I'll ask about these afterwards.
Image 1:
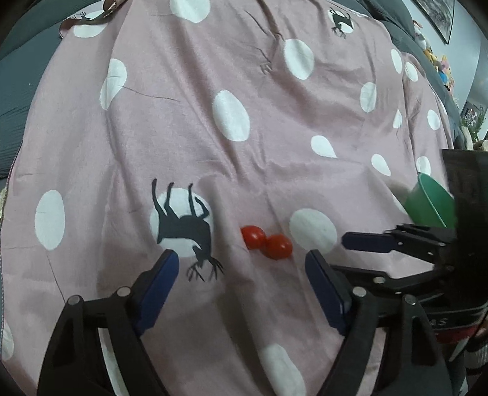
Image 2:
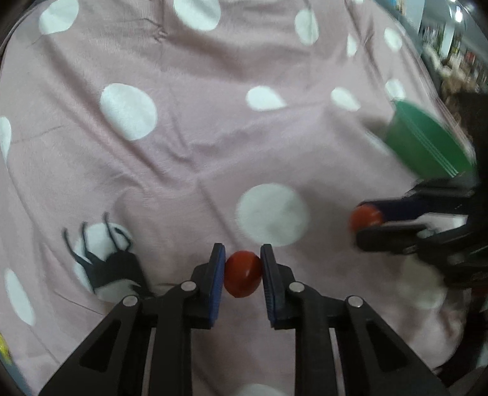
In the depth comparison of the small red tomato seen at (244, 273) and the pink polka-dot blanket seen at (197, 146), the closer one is the small red tomato.
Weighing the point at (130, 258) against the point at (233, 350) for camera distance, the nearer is the point at (233, 350).
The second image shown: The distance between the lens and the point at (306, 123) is 9.7 in.
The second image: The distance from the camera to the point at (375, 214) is 4.3 in.
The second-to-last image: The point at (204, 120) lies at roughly 8.6 in from the camera.
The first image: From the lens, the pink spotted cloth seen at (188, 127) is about 8.1 in away.
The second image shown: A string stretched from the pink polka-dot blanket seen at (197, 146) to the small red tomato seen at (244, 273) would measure 5.7 in.
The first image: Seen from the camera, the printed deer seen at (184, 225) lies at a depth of 7.3 in.
